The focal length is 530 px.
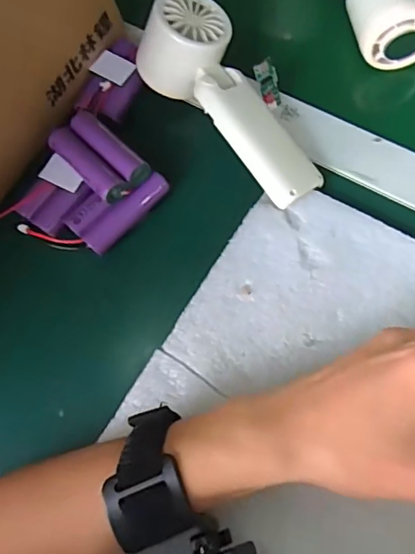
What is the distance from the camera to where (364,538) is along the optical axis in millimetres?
289

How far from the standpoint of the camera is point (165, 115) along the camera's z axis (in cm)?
38.9

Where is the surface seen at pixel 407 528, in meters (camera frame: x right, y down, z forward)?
(0.105, 0.131, 0.287)

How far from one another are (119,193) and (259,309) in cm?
11.5

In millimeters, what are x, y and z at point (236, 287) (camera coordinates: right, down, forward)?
(18, 6, 335)

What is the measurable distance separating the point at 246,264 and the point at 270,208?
42 mm

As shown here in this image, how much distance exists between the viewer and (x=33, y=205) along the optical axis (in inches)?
14.40

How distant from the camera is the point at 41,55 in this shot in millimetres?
331

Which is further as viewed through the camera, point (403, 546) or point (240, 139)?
point (240, 139)

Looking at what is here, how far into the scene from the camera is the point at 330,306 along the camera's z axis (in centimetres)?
32.4

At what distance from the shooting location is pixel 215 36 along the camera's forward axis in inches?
13.45

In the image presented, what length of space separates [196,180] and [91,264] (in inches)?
3.82

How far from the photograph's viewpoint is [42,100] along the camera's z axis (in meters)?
0.355

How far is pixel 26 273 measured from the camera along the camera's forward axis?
37.3cm

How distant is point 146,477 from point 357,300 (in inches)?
6.10

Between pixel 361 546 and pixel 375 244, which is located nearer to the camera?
pixel 361 546

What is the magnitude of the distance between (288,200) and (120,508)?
0.194 m

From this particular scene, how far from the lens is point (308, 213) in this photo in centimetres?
34.2

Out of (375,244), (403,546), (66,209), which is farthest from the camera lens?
(66,209)

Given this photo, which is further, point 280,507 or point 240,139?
point 240,139

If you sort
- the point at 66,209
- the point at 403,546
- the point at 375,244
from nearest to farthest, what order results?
the point at 403,546 → the point at 375,244 → the point at 66,209

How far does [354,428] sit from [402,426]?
0.84 inches

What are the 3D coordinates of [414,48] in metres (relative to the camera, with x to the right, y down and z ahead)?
(0.151, -0.167, 0.360)
